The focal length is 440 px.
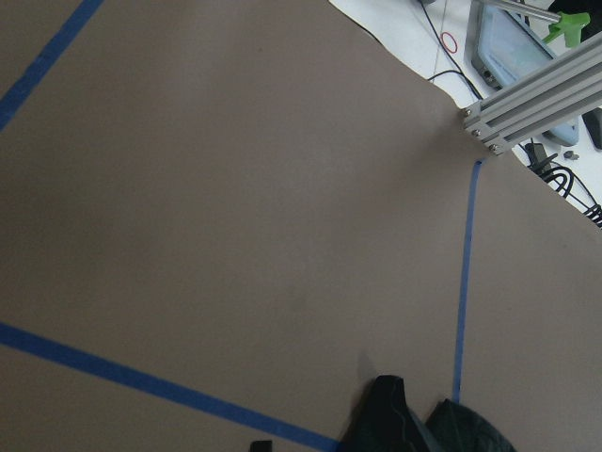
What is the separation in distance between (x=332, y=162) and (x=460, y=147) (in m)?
0.209

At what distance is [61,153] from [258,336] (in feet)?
0.585

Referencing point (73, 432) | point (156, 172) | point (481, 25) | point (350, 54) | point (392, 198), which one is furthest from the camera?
point (481, 25)

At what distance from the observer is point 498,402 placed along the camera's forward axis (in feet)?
1.431

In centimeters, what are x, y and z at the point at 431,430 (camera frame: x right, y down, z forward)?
(11.1, 17.4, 37.5)

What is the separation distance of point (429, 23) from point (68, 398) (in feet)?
2.679

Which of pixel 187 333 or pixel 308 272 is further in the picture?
pixel 308 272

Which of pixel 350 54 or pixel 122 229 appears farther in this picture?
pixel 350 54

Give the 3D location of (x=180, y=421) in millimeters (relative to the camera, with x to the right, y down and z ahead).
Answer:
(-75, 119, 270)

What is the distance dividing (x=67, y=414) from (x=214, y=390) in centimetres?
8.6

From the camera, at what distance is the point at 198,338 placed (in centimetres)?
29.1

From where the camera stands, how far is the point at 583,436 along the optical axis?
1.653ft

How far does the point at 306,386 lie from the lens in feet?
1.064

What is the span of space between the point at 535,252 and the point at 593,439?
0.228 m

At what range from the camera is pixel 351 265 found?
383mm

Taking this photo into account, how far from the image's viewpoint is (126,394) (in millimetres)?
258

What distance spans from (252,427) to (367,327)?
128 mm

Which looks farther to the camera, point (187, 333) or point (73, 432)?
point (187, 333)

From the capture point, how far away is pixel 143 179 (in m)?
0.303

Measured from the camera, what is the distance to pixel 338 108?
17.11 inches

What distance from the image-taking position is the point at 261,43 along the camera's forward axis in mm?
404

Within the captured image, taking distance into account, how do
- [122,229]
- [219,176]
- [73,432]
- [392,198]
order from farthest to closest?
[392,198] → [219,176] → [122,229] → [73,432]

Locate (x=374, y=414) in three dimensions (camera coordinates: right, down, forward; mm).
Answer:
(58, 147, 345)
